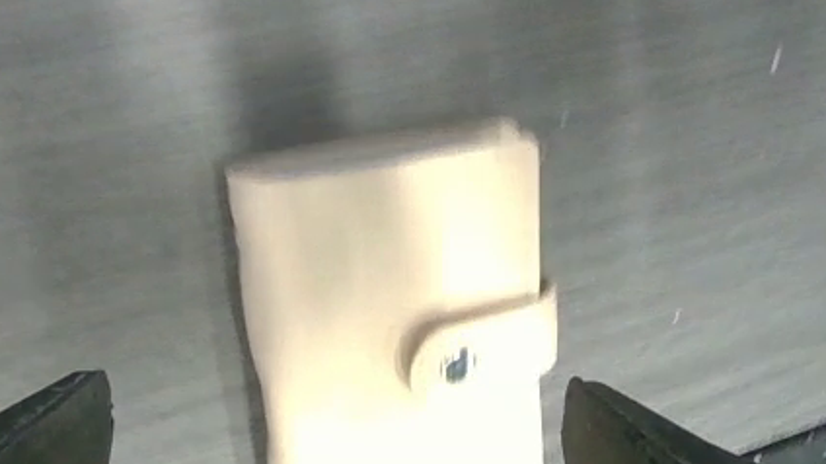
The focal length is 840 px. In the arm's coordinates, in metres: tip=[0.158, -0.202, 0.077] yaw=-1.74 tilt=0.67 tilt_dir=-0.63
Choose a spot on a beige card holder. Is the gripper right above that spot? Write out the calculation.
Beige card holder: at (398, 299)
Where the gripper would land: (262, 317)
Offset right in the image: about 0.032 m
Offset up in the image: about 0.002 m
Image right, in the arm's axes = (cos(yaw), sin(yaw)) = (cos(-1.74), sin(-1.74)) = (-0.168, -0.986)
Image up, in the arm's axes = (-sin(yaw), cos(yaw)) = (0.986, -0.168)
Move = offset right * image right + offset up * image up = 0.032 * (-0.168, -0.986) + 0.002 * (0.986, -0.168) = (-0.003, -0.032) m
New position = tip + move = (0.158, -0.202) + (-0.003, -0.032) = (0.155, -0.234) m
Distance to move = sqrt((-0.003)^2 + (-0.032)^2) = 0.032 m
Lined up (within 0.02 m)? 0.032 >= 0.02, so no
